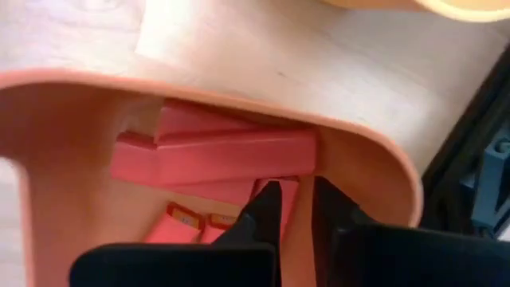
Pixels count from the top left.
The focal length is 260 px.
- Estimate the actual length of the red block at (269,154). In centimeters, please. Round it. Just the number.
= 8
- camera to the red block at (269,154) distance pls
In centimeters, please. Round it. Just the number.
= 14
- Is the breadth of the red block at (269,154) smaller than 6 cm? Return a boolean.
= True
